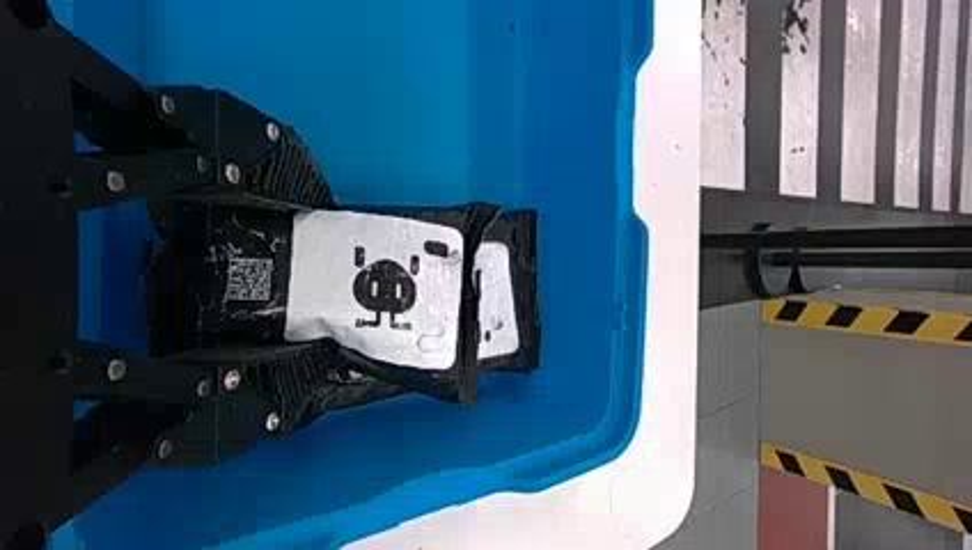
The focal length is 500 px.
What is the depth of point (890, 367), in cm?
177.9
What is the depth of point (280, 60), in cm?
20.8
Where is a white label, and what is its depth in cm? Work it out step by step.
Location: (377, 264)
Edge pixels: (369, 357), (381, 215)
Size in the image = sqrt((381 - 369)**2 + (357 - 215)**2) = 143 px
Real size ~ 5.1 cm
Distance = focal length * real size / size in the image = 500 * 5.1 / 143 = 17.8 cm
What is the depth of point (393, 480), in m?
0.186
